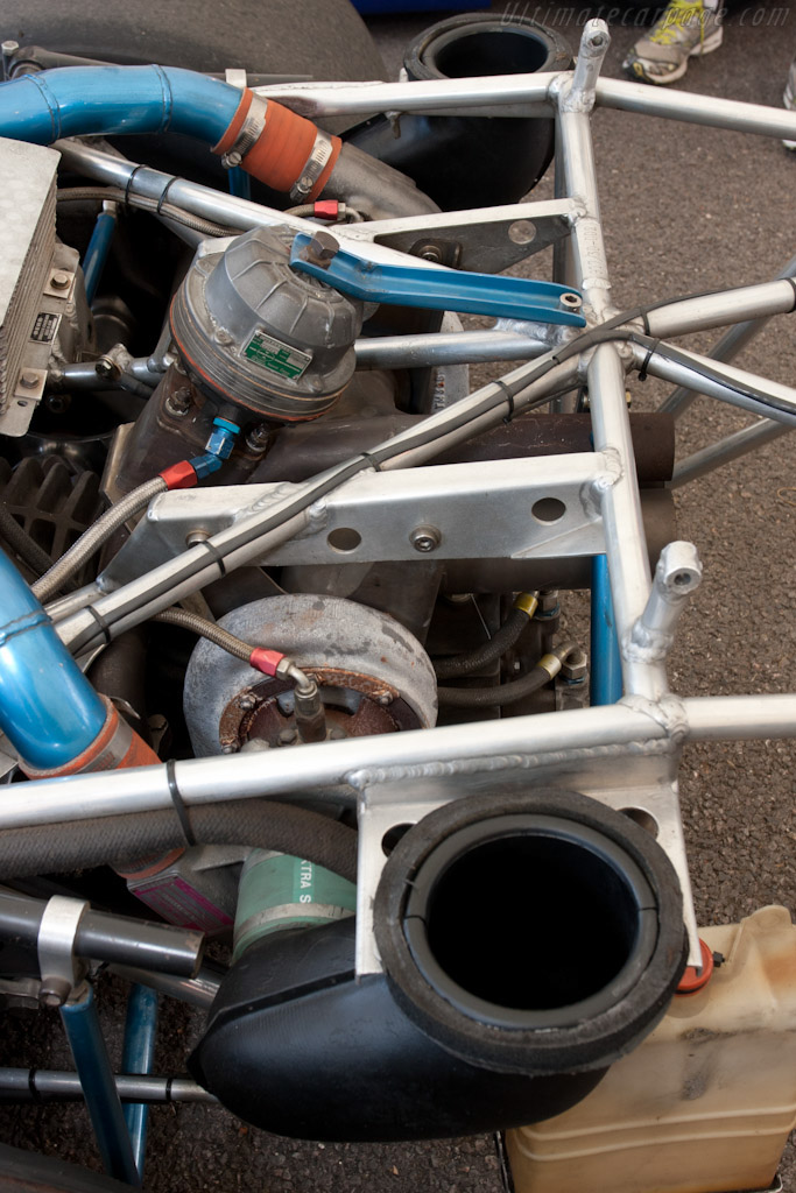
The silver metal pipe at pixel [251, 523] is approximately 0.03 metres in width.
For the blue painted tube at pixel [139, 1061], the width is 0.03 metres.
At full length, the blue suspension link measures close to 0.26 metres.
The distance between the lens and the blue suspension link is 1.44 metres.
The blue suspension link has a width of 0.04 metres.
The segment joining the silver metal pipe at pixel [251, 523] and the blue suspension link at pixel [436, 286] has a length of 0.30 metres.
